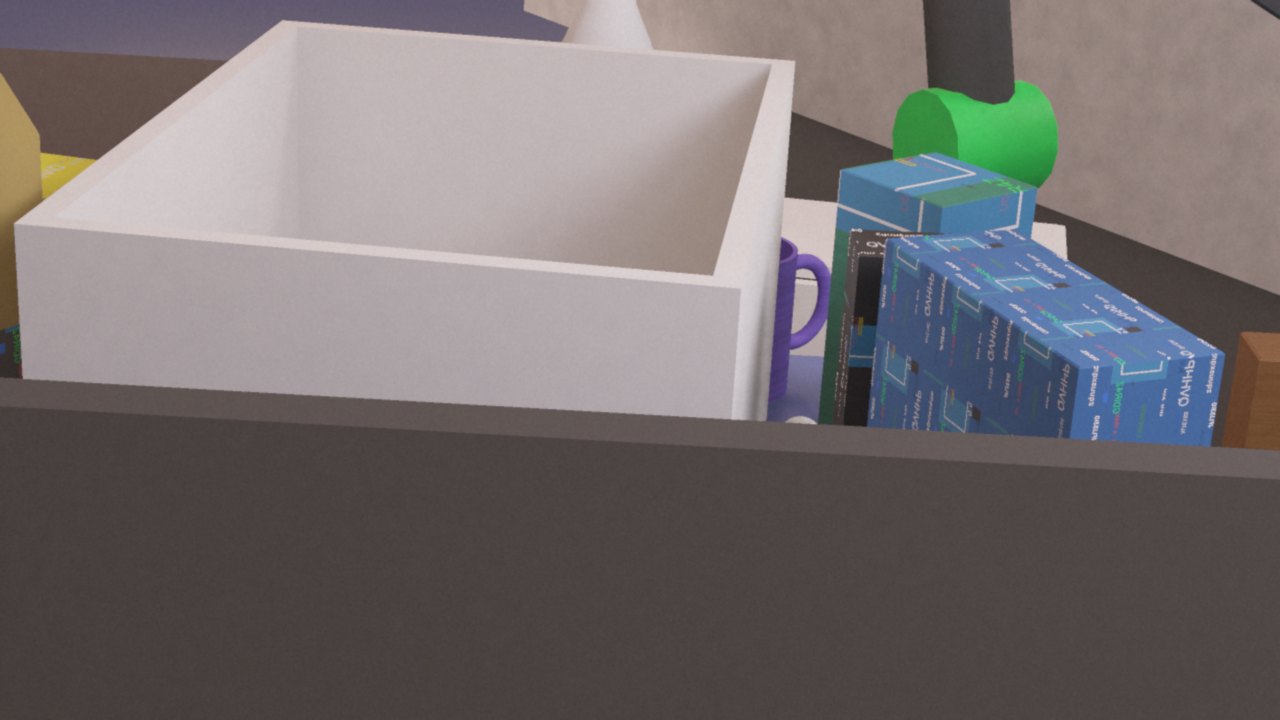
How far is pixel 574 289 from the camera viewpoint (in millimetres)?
860

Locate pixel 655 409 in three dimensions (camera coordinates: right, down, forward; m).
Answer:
(0.006, 0.020, 0.875)

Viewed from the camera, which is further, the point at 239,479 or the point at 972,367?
the point at 972,367

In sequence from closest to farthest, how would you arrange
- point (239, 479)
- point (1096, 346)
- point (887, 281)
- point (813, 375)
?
point (239, 479) < point (1096, 346) < point (887, 281) < point (813, 375)

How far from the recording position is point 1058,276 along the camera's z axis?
927 millimetres

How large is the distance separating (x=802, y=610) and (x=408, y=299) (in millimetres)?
323

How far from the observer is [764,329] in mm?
1136

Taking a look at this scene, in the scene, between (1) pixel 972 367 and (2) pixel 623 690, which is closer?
(2) pixel 623 690

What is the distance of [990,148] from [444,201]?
324 mm

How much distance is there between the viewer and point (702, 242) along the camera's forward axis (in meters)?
1.255

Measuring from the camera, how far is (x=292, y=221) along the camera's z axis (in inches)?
49.90

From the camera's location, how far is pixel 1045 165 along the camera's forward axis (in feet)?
4.237

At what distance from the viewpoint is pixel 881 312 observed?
0.975 m

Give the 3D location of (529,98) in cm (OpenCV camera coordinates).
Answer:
(-6.4, -15.1, 123.6)

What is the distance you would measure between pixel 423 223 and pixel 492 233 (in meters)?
0.042

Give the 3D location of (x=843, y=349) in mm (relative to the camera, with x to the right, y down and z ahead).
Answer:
(99, -5, 1045)

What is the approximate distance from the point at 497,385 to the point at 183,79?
15.700ft

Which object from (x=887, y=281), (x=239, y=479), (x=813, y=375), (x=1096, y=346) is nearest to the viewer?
(x=239, y=479)

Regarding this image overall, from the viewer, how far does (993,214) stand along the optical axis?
1.080 metres

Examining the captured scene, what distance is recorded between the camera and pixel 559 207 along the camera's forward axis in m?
1.258

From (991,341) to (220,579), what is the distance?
397mm

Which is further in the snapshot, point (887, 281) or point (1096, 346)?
point (887, 281)

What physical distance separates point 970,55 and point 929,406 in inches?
15.37
